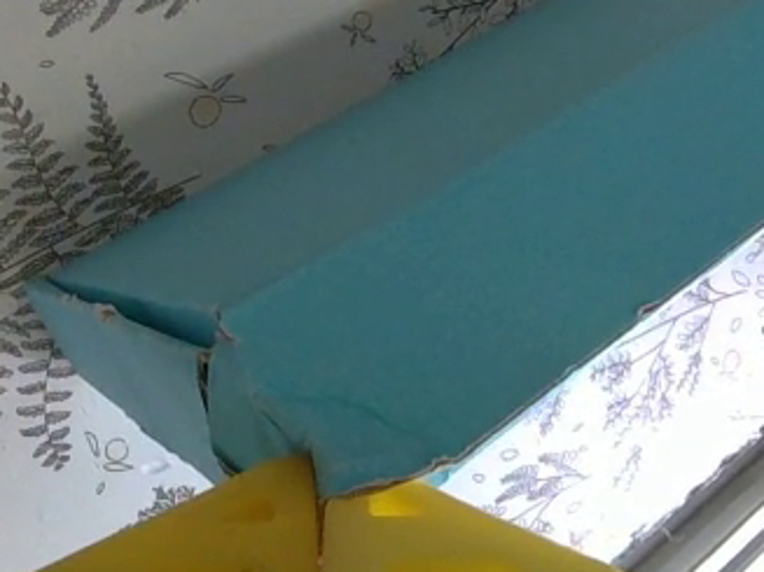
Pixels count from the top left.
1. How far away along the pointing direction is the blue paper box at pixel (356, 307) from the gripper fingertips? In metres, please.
about 0.017 metres
